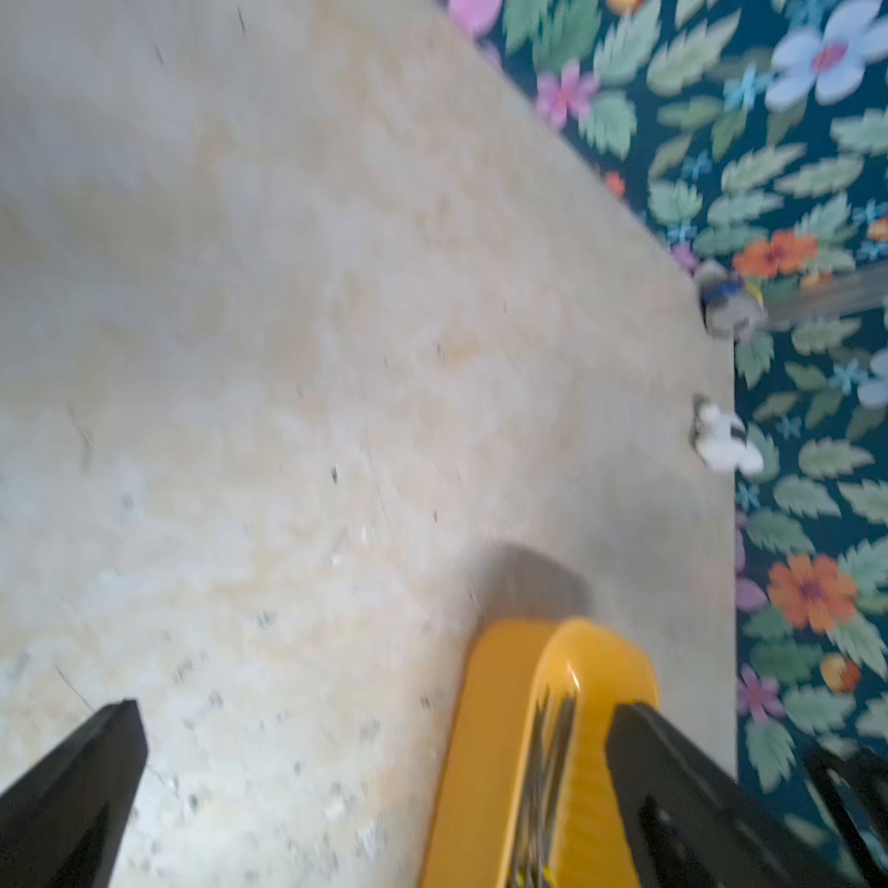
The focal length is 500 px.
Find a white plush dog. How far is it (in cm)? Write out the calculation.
Position in the image: (730, 454)
Edges: (698, 403), (742, 474)
Span in pixels = √((742 - 698)² + (474 - 403)²) = 84 px
Physical span ≈ 10.5 cm
Depth = focal length · physical span / span in pixels = 500 · 10.5 / 84 = 62.5 cm
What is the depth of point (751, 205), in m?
0.582
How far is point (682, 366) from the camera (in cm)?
63.7
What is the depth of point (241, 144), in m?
0.285
